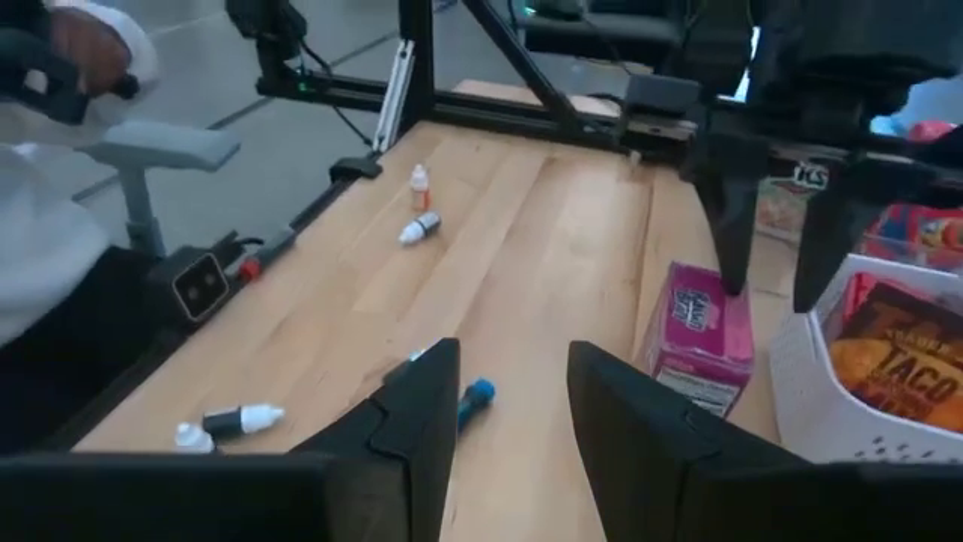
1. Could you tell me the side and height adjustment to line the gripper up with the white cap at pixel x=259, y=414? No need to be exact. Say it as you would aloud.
Left: one hundred fifty-three millimetres, then down: one hundred forty-two millimetres.
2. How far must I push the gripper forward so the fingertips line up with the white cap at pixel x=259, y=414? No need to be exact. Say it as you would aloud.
One hundred sixty-nine millimetres.
